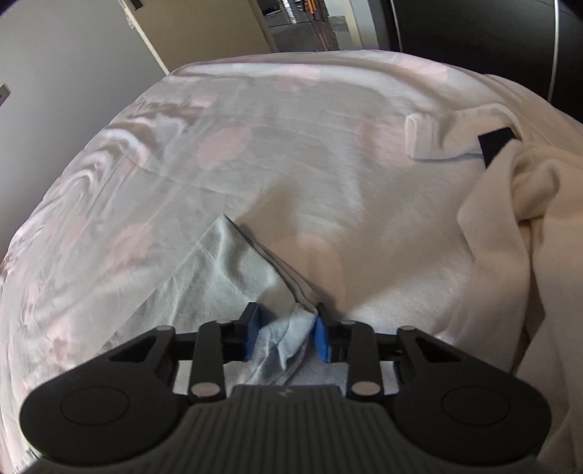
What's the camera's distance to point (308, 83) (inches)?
roughly 12.5 inches
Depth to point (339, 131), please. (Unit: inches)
roughly 9.5 inches
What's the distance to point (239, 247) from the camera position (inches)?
roughly 7.4 inches
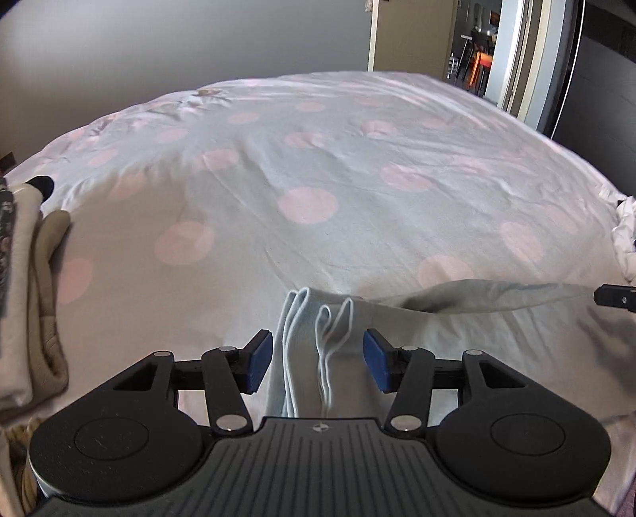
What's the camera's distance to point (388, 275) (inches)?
roughly 11.3 inches
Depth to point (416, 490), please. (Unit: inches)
roughly 1.6 inches
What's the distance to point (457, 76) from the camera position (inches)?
roughly 125.0 inches
